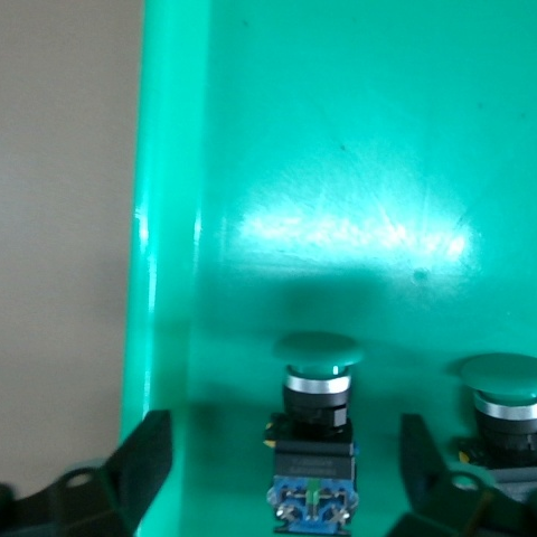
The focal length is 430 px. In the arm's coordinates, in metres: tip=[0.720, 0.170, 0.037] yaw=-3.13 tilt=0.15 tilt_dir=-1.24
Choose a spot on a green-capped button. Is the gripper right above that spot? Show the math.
Green-capped button: at (313, 435)
Going straight down, the gripper lands at: (292, 417)
Error right in the picture ≈ 0.008 m
Error up in the picture ≈ -0.008 m
Picture right, in the arm's axes = (cos(yaw), sin(yaw)) = (cos(-3.13), sin(-3.13)) = (-1.000, -0.012)
Picture up, in the arm's axes = (-sin(yaw), cos(yaw)) = (0.012, -1.000)
Move = error right * picture right + error up * picture up = 0.008 * (-1.000, -0.012) + (-0.008) * (0.012, -1.000) = (-0.008, 0.008) m
Goal = tip + move = (0.720, 0.170) + (-0.008, 0.008) = (0.712, 0.178) m
Length of the move = sqrt((-0.008)^2 + 0.008^2) = 0.011 m
Lined up (within 0.02 m)? 0.011 < 0.02, so yes
